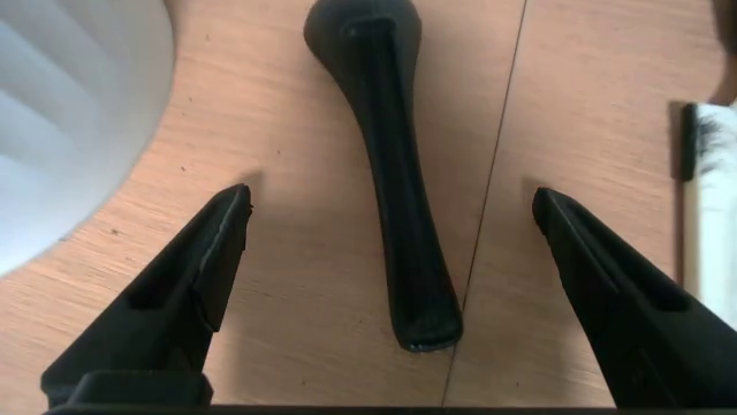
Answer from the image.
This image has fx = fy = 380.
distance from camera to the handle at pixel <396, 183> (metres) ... 0.137
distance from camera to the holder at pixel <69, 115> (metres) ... 0.117
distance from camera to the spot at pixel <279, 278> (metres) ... 0.146
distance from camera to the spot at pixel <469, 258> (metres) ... 0.146
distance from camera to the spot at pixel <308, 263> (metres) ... 0.146
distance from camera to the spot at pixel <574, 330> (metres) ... 0.140
